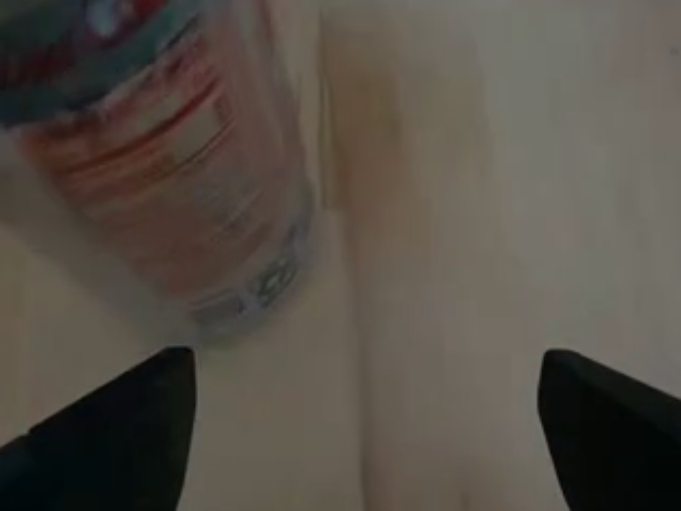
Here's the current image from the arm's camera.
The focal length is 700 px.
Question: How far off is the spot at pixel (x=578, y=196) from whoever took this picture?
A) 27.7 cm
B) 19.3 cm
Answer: B)

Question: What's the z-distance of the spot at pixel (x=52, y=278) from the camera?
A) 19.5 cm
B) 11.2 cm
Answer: A)

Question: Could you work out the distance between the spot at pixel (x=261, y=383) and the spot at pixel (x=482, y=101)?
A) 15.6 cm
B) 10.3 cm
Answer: B)

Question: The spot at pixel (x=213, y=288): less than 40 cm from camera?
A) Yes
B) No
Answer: A)

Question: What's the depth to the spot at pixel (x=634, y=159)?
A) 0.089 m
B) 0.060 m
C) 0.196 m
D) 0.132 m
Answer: C)

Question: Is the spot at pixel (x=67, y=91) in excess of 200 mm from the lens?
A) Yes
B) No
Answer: B)

